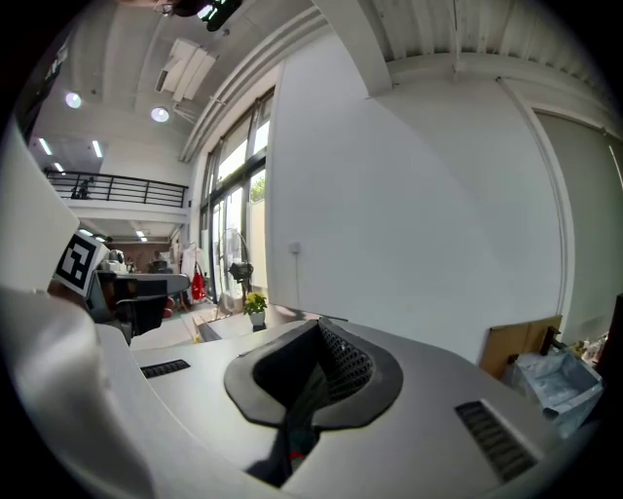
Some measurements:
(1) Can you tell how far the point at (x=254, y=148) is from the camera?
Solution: Estimated at 223.5 centimeters.
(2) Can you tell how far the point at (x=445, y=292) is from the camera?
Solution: Estimated at 62.4 centimeters.
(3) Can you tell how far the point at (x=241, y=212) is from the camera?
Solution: Estimated at 224.9 centimeters.
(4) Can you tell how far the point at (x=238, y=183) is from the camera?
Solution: Estimated at 236.3 centimeters.
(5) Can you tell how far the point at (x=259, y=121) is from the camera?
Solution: Estimated at 225.3 centimeters.
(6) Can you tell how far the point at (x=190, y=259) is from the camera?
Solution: Estimated at 283.2 centimeters.
